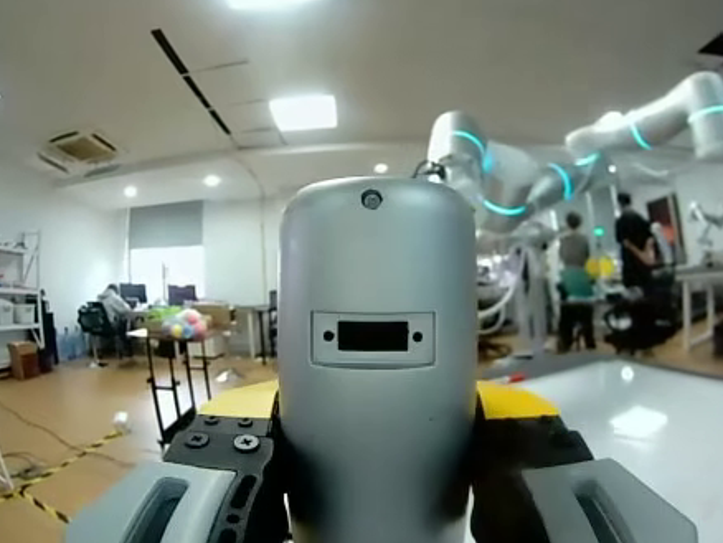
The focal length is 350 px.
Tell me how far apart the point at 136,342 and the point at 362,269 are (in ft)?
17.56

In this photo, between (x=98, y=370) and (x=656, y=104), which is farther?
(x=98, y=370)

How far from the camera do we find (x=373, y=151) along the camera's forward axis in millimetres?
4020

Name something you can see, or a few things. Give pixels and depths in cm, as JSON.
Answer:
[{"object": "probe", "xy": [377, 373], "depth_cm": 7.3}]

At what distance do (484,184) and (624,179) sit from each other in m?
5.36

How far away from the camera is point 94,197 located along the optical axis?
4128 mm

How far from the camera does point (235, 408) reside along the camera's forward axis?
3.50 inches

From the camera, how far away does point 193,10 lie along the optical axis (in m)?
1.55

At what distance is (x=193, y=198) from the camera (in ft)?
15.66

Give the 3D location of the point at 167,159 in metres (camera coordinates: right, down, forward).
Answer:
(-2.429, -1.316, 3.694)

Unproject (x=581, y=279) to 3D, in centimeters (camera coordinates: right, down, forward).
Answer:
(165.5, 10.0, 227.2)

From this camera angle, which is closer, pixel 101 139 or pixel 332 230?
pixel 332 230

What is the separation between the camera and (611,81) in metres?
2.39

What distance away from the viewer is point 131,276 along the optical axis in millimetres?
4676

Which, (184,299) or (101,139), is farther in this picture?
(184,299)

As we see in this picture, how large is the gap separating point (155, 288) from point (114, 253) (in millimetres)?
949

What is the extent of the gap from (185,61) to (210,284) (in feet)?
10.94

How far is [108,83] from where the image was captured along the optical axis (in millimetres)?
1994
